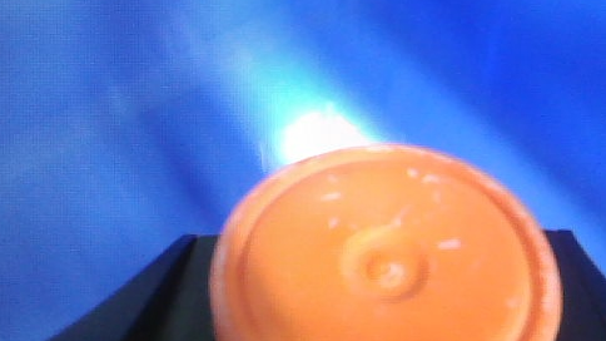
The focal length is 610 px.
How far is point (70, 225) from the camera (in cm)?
31.6
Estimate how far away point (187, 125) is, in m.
0.353
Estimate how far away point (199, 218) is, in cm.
31.4
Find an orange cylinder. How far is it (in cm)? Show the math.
Position in the image: (387, 292)
Edge pixels: (210, 284), (559, 284)
Size in pixels = 559 - 210 = 349 px
Real size ≈ 4.5 cm
Depth = focal length * real size / size in pixels = 610 * 4.5 / 349 = 7.9 cm
